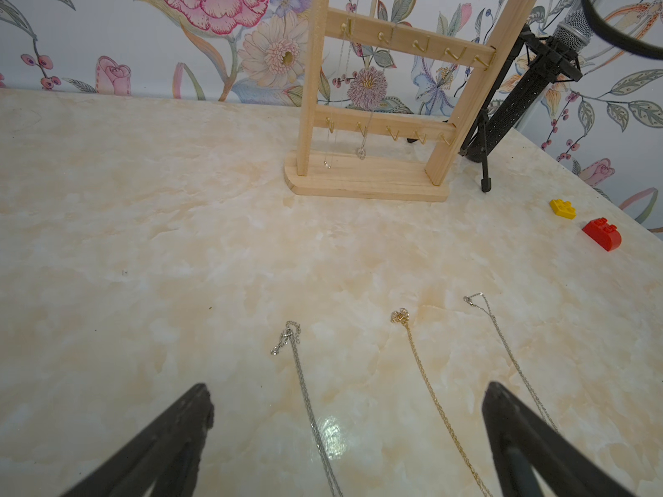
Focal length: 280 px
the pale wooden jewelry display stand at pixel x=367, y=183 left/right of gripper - right
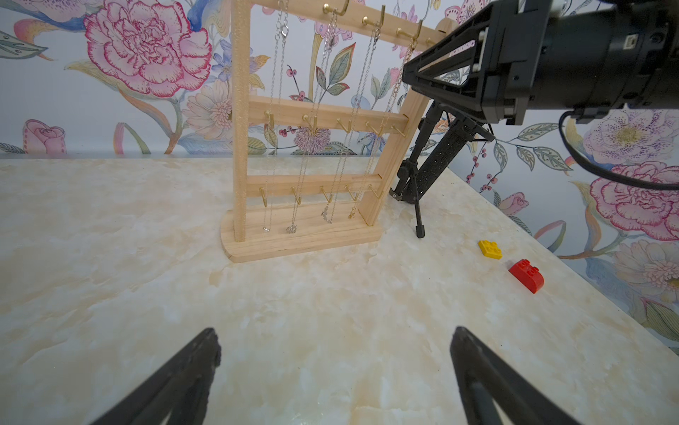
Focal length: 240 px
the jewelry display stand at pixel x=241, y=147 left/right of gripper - left
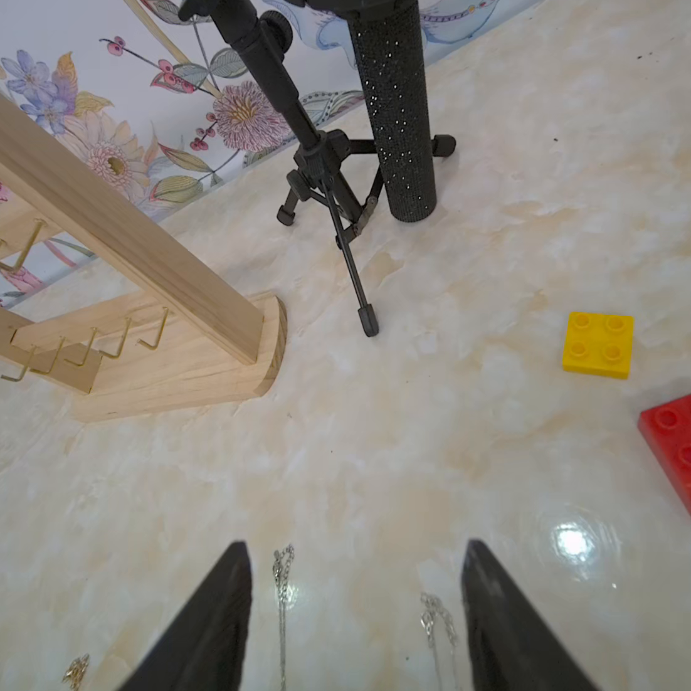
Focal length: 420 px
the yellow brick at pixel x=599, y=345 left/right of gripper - right
